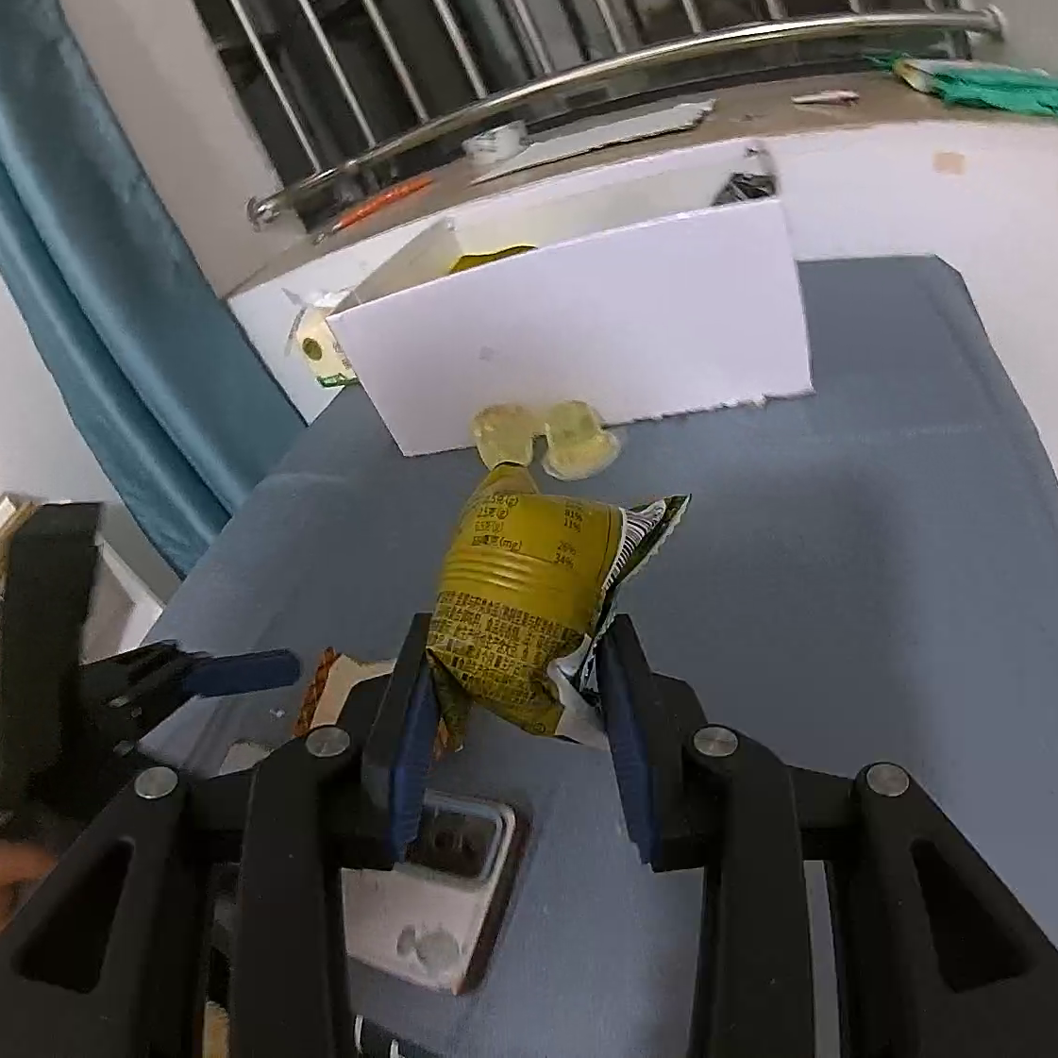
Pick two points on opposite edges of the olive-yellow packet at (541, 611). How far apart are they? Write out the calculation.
True size ~ 3.2 cm
Edges: (440, 576), (602, 632)
Apparent size = sqrt((602 - 440)**2 + (632 - 576)**2) = 171 px
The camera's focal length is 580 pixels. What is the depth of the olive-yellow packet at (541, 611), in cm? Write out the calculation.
Depth = focal length * true size / apparent size = 580 * 3.2 / 171 = 10.9 cm
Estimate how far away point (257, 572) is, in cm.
37.5
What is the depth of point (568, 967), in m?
0.135
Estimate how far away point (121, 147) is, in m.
0.539
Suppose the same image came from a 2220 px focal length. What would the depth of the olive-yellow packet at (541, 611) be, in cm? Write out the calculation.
Depth = focal length * true size / apparent size = 2220 * 3.2 / 171 = 41.5 cm
